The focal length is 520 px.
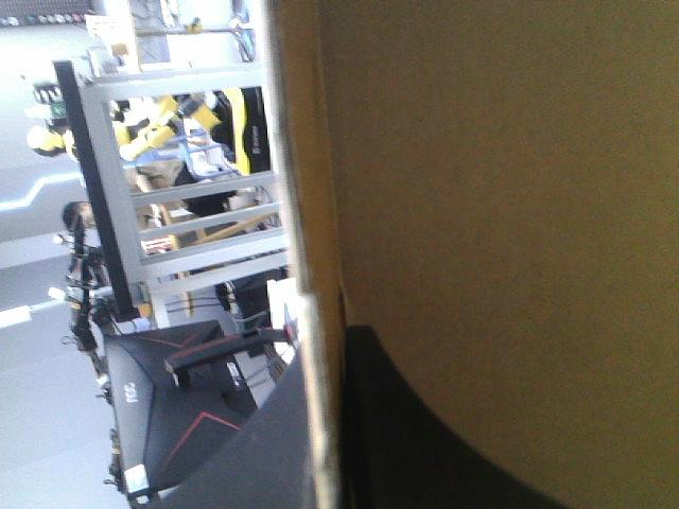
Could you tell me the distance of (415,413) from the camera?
0.081 m

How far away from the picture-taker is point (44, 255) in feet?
14.092

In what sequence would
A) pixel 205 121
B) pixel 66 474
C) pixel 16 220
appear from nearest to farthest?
pixel 66 474, pixel 205 121, pixel 16 220

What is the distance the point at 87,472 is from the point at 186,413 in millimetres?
1605

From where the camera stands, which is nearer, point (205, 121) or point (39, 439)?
point (39, 439)

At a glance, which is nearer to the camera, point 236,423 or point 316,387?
point 316,387

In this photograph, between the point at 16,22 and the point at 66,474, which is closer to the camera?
the point at 66,474

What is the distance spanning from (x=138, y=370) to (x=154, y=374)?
5.4 cm

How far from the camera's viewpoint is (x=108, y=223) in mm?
1613

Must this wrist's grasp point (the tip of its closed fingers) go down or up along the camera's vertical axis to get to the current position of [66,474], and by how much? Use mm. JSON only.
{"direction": "down", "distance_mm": 1150}

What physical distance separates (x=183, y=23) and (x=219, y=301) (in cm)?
192.8

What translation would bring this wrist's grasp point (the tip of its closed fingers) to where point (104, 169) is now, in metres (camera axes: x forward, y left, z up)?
(1.434, 0.680, 0.206)

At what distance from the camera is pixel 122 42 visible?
10.419 feet

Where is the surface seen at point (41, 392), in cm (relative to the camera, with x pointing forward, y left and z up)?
(298.4, 164.9, -92.8)

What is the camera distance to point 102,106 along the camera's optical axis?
1.496m

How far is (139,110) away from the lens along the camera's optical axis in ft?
11.533

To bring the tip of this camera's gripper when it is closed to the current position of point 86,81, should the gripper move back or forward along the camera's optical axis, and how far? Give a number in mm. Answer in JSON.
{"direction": "forward", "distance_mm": 1374}

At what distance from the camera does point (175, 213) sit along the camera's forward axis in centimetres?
335.1

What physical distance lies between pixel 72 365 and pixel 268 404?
3.534m

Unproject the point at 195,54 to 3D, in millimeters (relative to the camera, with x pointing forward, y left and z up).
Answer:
(3386, 894, 1118)

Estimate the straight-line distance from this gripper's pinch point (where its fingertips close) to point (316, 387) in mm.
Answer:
33

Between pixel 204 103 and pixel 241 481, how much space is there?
3399 millimetres

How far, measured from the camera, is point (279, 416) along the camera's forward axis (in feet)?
0.266

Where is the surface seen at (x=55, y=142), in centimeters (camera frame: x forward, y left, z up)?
(301.6, 159.0, 49.0)

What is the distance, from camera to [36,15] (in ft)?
12.678

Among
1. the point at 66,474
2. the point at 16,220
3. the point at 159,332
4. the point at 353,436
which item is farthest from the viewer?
the point at 16,220

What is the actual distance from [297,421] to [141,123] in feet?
12.470
